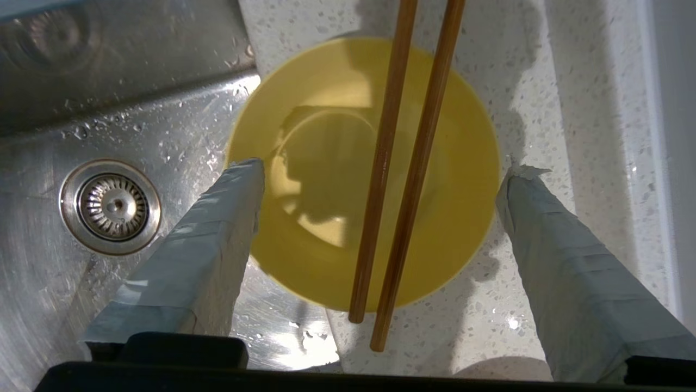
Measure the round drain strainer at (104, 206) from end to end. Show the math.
True size ≈ 12.1 cm
Endpoints: (60, 202), (159, 211)
Apparent size = √((159 - 60)² + (211 - 202)²) = 99 px
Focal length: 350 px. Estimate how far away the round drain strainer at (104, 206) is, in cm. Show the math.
Depth = focal length × true size / apparent size = 350 × 12.1 / 99 = 42.8 cm
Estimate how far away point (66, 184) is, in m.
0.420
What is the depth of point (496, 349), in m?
0.220
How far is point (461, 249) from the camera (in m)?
0.180
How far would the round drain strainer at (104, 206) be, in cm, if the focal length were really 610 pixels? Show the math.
Depth = focal length × true size / apparent size = 610 × 12.1 / 99 = 74.6 cm
